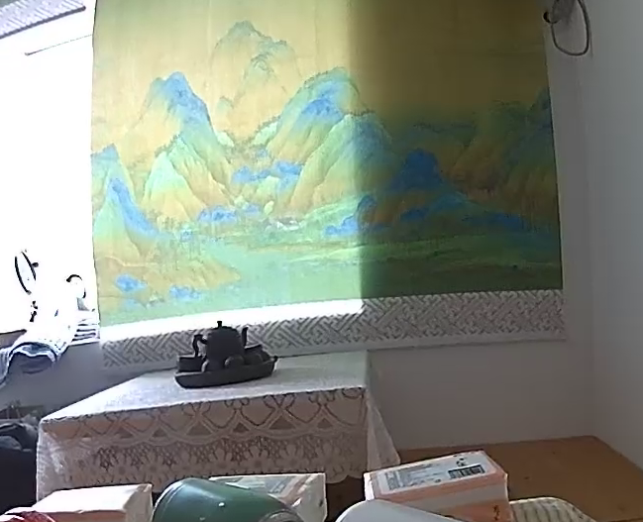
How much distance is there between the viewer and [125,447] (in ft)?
3.788

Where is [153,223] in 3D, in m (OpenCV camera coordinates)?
(-0.527, -0.138, 1.888)

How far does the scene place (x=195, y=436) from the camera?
1.141 m

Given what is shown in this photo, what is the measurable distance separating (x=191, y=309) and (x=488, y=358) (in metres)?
0.921

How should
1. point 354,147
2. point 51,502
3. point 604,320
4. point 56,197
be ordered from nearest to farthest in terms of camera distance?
point 51,502 < point 604,320 < point 354,147 < point 56,197

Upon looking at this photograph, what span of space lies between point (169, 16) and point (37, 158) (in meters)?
0.793

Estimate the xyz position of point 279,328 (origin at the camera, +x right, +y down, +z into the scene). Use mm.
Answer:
(-125, 200, 1837)

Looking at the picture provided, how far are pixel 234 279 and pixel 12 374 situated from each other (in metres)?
0.837

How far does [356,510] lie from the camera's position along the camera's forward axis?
356 millimetres

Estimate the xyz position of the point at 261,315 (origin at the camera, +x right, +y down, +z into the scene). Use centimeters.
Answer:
(-18.2, 16.1, 185.0)

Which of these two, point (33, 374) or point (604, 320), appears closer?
point (604, 320)

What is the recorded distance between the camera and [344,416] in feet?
3.652

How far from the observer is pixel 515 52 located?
5.954ft

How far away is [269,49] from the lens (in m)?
1.872

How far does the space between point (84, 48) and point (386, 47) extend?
3.567 ft

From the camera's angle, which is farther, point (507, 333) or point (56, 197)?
point (56, 197)

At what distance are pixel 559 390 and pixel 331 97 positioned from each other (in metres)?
1.150

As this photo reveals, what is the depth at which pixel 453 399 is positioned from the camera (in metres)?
1.789

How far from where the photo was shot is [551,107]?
1801 millimetres

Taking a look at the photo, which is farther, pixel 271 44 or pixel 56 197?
pixel 56 197

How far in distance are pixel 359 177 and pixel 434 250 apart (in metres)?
0.314

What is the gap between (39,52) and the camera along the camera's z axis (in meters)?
2.214

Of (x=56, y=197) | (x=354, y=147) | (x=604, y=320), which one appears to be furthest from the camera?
(x=56, y=197)
